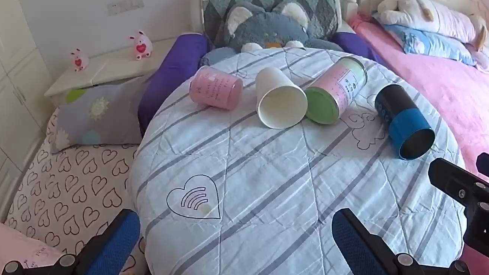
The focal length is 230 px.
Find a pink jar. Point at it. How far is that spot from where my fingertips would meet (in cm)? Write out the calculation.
Where the fingertips would meet: pixel (234, 204), depth ≈ 13.1 cm
Pink jar: pixel (213, 87), depth ≈ 35.1 cm
Ahead = object depth − fingertip depth = 35.1 − 13.1 = 22.0 cm
Right of the fingertips ≈ -3.2 cm
Down from the fingertips ≈ -12.2 cm
Straight-line distance = √(ahead² + right² + down²) = √(22.0² + (-3.2)² + (-12.2)²) = 25.4 cm
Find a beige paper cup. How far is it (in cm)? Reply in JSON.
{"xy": [282, 104], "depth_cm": 32.5}
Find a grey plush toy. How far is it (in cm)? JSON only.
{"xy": [253, 28], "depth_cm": 90.4}
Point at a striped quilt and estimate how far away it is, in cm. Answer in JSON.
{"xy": [238, 201], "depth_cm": 26.3}
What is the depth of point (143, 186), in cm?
29.4
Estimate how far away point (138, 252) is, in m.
0.651
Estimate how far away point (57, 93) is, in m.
1.137
